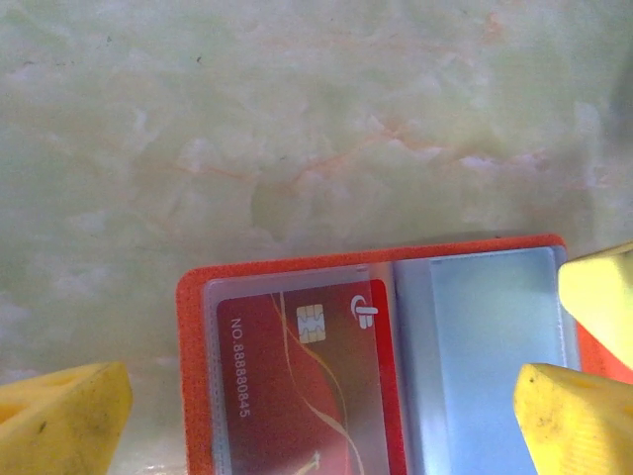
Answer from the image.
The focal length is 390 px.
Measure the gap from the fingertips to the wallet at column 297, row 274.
That's about 0.033 m.
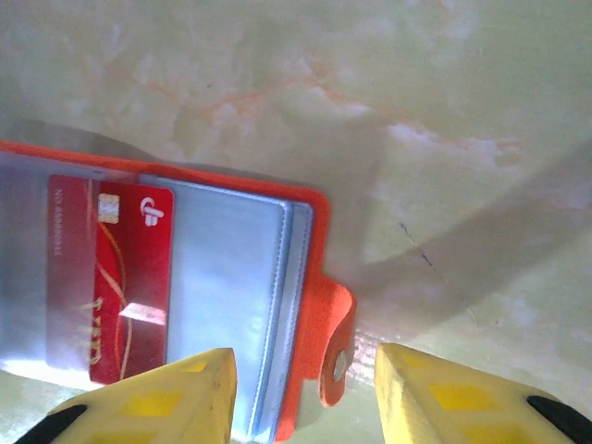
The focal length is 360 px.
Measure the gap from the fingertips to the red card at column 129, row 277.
That's about 0.086 m.
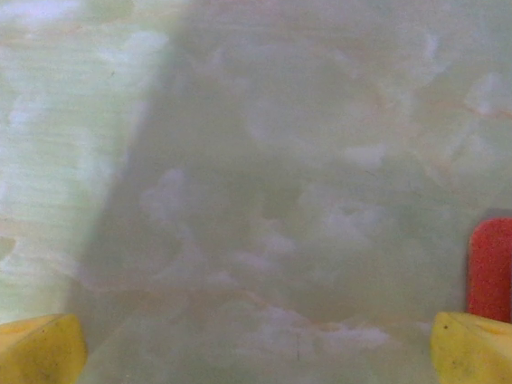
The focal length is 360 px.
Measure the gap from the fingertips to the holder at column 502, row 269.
That's about 0.068 m.
